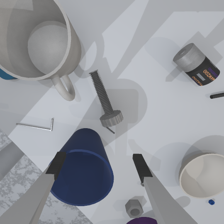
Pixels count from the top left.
Tell me how far into the scene the mug at (31,40) sits, measured from the camera. Use a full sentence.
The mug at (31,40) appears at a camera distance of 20.4 centimetres.
Does the hex key at (38,127) appear deeper in the image than the bowl at (205,175)? (yes/no)
No
Can you see whether the bolt at (110,130) or the battery at (196,65) is farther from the camera? Use a full sentence.
Depth comparison of the bolt at (110,130) and the battery at (196,65): the farther is the bolt.
Please report the distance between the lens and the cup at (83,170). Use a full sentence.
Looking through the camera, the cup at (83,170) is about 23.4 centimetres away.
Is distance camera to the nut at (134,212) smaller than 60 centimetres? (yes/no)
Yes
How far does the camera sit from the spot at (11,12)? Use a full sentence.
The range from the camera to the spot at (11,12) is 14.5 centimetres.
Is it the spot at (7,8) or the spot at (179,174) that's closer to the camera? Use a full sentence.
Comparing the spot at (7,8) and the spot at (179,174), the smaller distance from the camera belongs to the spot at (7,8).
Say which is more distant from the camera: the spot at (221,220) or the spot at (198,198). Use a full sentence.
Between the spot at (221,220) and the spot at (198,198), the one lying at greater depth is the spot at (221,220).
